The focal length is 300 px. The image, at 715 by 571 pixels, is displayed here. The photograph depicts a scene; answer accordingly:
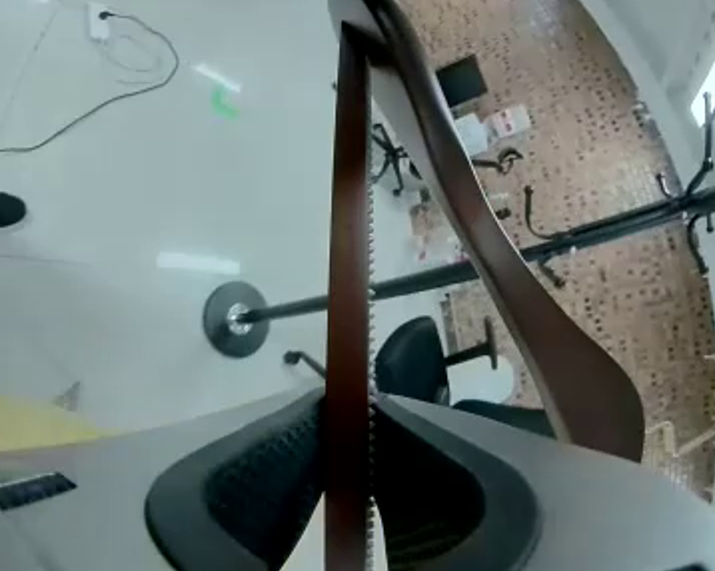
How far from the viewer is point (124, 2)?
1191mm

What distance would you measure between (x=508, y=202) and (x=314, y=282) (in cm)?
352.4

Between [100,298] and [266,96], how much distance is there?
2142mm

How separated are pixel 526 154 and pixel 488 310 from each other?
254.7 cm

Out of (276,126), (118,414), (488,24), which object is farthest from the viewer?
(488,24)

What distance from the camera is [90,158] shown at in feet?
3.933

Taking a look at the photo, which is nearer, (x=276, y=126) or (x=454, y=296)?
(x=276, y=126)

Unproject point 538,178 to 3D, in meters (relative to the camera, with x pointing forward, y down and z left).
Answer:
(4.068, -1.546, -2.808)

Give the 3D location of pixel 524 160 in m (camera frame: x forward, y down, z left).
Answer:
(4.162, -1.878, -2.669)

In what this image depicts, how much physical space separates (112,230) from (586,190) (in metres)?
5.334

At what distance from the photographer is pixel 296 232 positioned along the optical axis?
2436mm

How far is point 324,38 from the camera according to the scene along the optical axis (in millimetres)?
3274

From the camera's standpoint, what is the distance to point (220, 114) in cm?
190.2

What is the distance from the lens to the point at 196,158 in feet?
5.709

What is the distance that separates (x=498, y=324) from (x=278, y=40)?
4.903 metres

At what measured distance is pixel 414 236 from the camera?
4220mm

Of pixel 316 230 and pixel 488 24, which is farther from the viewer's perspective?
pixel 488 24

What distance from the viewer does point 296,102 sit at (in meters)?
2.627

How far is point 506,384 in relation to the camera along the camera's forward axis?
164.66 inches

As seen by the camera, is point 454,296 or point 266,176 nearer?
point 266,176

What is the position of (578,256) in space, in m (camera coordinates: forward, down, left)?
(3.831, -0.311, -3.176)

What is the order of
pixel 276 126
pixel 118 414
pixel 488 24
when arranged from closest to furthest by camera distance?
pixel 118 414 < pixel 276 126 < pixel 488 24

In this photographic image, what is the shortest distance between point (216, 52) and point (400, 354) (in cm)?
271.3
